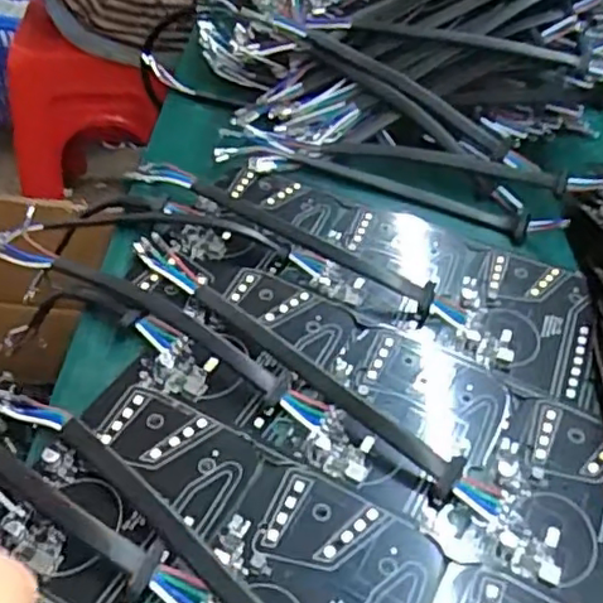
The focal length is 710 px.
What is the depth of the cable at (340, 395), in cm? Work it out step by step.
Edges: (142, 239), (497, 518)
Actual size ≈ 20.9 cm
Size in the image = √((497 − 142)² + (518 − 239)²) = 452 px
Distance = focal length × actual size / size in the image = 710 × 20.9 / 452 = 32.8 cm
